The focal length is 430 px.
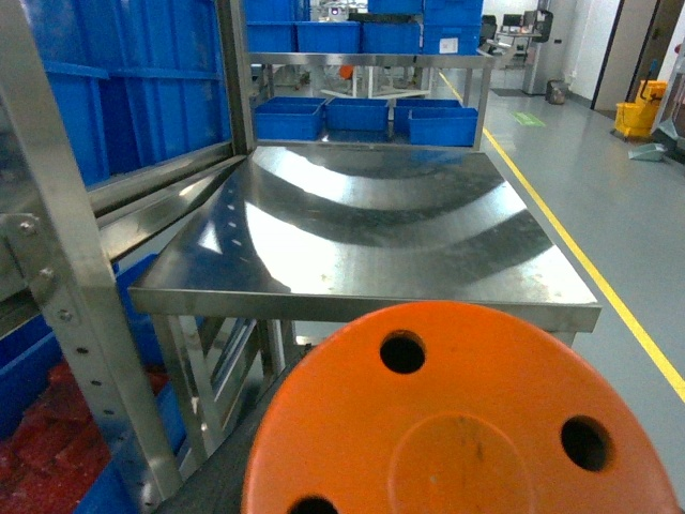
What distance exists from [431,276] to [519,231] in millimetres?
205

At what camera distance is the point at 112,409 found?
0.500 metres

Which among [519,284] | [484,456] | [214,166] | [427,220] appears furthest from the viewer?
[214,166]

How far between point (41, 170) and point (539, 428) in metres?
0.425

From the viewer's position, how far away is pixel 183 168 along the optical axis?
75.9 cm

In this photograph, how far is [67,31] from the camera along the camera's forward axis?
0.621 m

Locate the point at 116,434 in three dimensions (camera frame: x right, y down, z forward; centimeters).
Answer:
(-28.7, 20.5, 52.6)

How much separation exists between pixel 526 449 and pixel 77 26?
816mm

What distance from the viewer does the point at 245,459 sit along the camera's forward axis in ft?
0.249

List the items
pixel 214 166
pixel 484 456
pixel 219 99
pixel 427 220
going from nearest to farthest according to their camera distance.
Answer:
pixel 484 456, pixel 427 220, pixel 214 166, pixel 219 99

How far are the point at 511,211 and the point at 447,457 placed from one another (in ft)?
2.335

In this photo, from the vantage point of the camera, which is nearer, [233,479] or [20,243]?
[233,479]

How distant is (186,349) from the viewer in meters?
0.560

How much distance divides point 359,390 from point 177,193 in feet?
2.114

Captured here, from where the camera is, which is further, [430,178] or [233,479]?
[430,178]

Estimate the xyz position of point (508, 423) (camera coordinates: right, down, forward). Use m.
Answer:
(0.027, 0.026, 0.072)

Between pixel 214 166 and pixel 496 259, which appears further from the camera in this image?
pixel 214 166

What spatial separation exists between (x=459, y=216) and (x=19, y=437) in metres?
0.867

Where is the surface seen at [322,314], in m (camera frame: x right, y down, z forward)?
(-0.032, 0.055, 0.501)

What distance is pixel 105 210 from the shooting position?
549mm

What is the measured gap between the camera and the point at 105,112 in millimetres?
692

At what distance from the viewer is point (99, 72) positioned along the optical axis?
597 millimetres

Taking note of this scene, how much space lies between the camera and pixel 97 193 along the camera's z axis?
528mm
